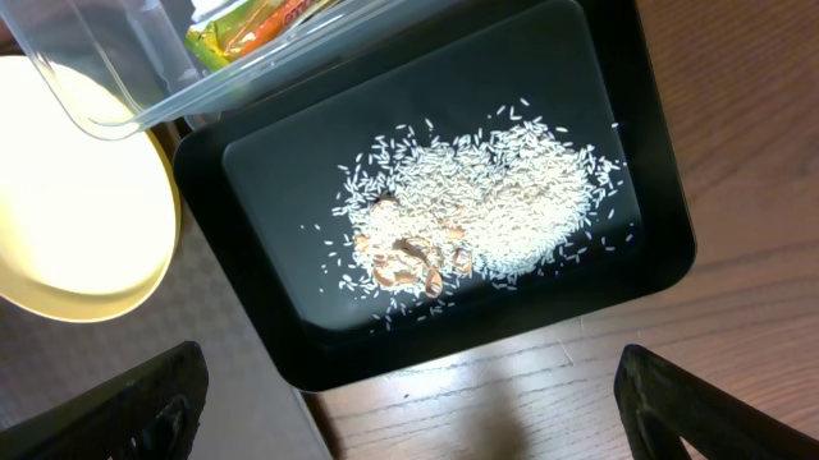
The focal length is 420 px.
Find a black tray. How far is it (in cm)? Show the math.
Pixel: (553, 51)
Opposite edges: (216, 251), (662, 117)
Span in pixels = √((662 − 216)² + (251 − 117)²) = 466 px
Physical span ≈ 27.4 cm
Distance = focal length × physical span ÷ span in pixels = 420 × 27.4 ÷ 466 = 24.7 cm
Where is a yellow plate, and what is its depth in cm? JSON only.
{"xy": [90, 197], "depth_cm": 30.0}
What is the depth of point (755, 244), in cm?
26.6
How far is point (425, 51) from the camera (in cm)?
24.9
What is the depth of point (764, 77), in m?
0.24
